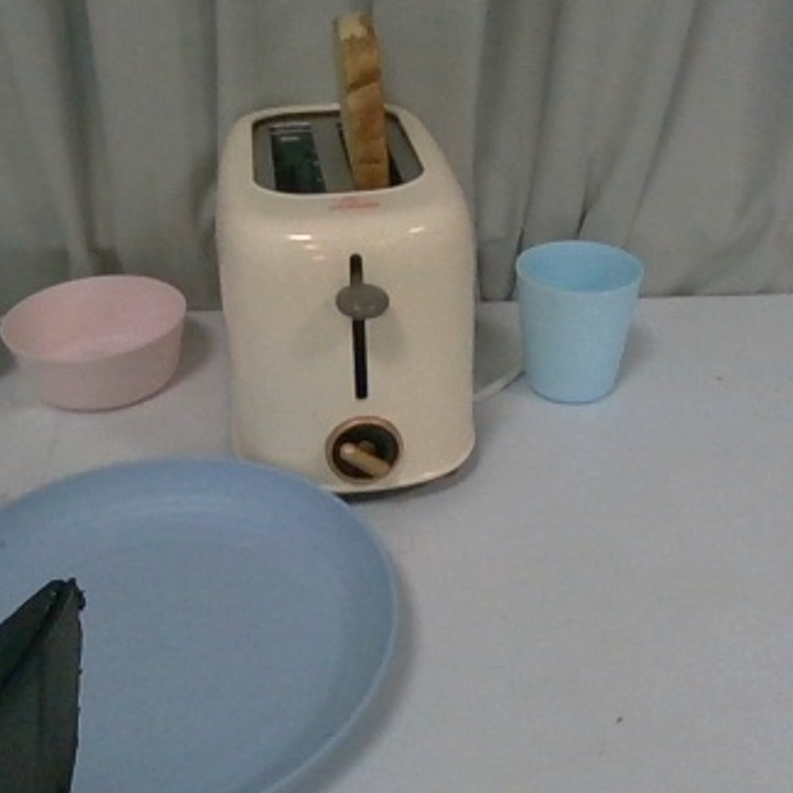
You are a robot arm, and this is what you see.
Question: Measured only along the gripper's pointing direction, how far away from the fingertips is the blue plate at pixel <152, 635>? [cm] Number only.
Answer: 24.8

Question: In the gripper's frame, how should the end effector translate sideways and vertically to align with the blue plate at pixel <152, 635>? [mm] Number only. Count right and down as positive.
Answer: (-104, 260)

